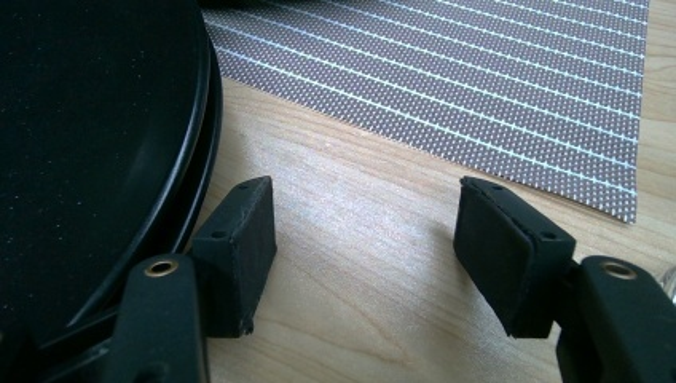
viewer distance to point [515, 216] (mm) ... 73
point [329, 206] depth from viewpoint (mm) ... 114
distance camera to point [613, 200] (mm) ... 115
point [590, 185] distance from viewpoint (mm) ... 117
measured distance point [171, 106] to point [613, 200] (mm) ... 142
